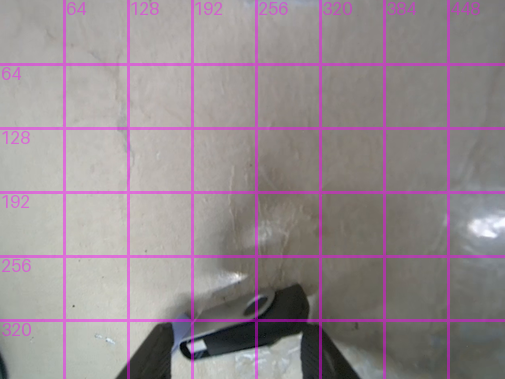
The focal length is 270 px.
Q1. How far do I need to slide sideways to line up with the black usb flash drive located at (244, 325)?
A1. 2 millimeters right

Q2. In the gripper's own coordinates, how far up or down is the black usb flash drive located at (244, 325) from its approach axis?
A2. 5 millimeters up

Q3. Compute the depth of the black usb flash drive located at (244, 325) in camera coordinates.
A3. 96 millimeters

